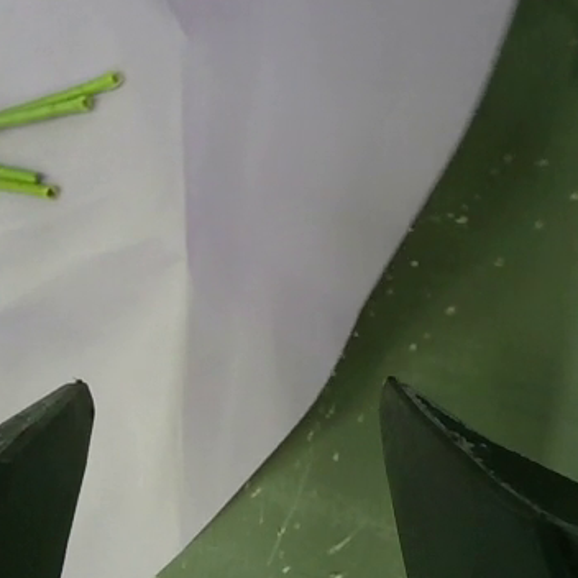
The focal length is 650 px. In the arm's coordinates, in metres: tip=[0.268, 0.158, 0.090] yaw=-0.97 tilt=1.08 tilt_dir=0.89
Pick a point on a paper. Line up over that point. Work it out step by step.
Paper: pixel (215, 255)
Spot straight below the gripper: (344, 396)
Gap right in the image ≈ -0.049 m
Gap up in the image ≈ 0.053 m
Image right, in the arm's axes = (cos(yaw), sin(yaw)) = (cos(-0.97), sin(-0.97)) = (0.565, -0.825)
Image up, in the arm's axes = (-sin(yaw), cos(yaw)) = (0.825, 0.565)
Move = gap right × image right + gap up × image up = -0.049 × (0.565, -0.825) + 0.053 × (0.825, 0.565) = (0.016, 0.070) m
New position = tip + move = (0.268, 0.158) + (0.016, 0.070) = (0.284, 0.228) m
Length of the move = √(0.016² + 0.070²) = 0.072 m
Lined up before moving (within 0.02 m)? 0.072 ≥ 0.02, so no
